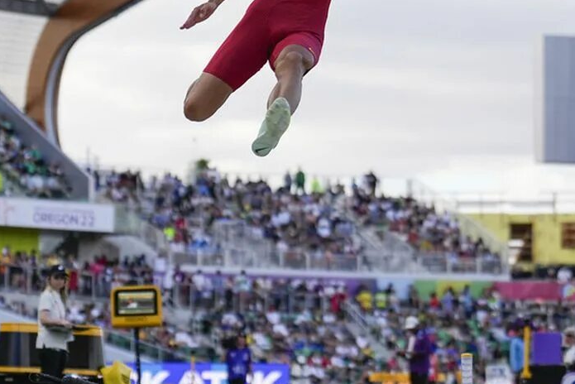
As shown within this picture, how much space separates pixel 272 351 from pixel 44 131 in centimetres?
1364

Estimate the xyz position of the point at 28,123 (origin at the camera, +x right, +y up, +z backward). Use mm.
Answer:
(-6503, 1712, -43566)

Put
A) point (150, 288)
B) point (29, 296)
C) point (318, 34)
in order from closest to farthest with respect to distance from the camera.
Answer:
1. point (318, 34)
2. point (150, 288)
3. point (29, 296)

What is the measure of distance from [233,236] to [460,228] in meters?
7.28

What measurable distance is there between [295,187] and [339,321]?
7.73m

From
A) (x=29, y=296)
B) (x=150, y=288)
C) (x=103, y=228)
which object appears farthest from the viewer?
(x=103, y=228)

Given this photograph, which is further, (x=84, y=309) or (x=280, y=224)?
(x=280, y=224)

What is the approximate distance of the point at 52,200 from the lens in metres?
39.8

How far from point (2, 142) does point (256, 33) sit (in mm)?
33351

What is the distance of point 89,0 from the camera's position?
155 feet

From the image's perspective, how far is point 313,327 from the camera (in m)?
38.2

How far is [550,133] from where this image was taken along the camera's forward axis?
35.3 m

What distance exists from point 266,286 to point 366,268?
3.97 meters

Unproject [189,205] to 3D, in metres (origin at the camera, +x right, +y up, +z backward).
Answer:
(-2.39, -0.33, -42.59)

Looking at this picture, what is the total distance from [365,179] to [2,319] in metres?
17.5

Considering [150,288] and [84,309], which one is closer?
[150,288]

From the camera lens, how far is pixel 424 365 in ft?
71.5

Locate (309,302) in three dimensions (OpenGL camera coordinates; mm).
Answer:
(479, -2461, -38883)

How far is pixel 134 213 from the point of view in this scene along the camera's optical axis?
4092 centimetres

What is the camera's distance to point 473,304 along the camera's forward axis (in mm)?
41448

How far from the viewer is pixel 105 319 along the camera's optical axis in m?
34.0

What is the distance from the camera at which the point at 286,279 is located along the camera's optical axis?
40802mm

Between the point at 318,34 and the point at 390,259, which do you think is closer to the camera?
the point at 318,34
